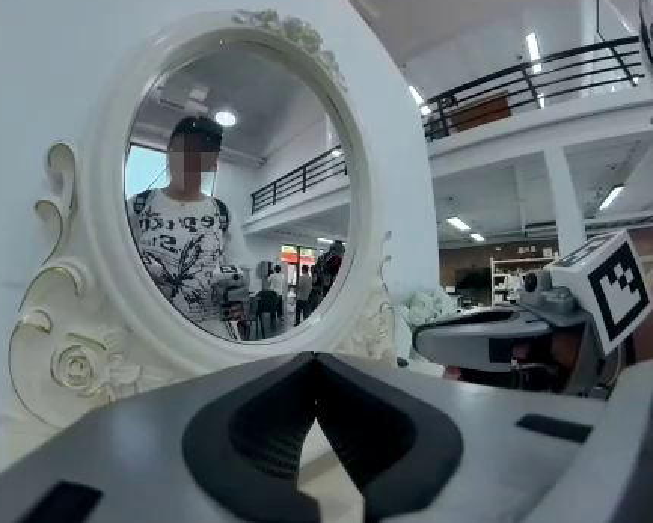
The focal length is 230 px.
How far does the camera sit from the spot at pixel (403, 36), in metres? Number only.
2.907
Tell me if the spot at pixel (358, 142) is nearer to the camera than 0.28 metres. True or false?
False.
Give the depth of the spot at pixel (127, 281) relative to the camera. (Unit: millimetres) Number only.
191
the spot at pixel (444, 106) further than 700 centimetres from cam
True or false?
False.
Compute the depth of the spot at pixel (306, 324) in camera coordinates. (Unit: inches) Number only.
15.5
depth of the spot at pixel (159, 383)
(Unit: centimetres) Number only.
21.2
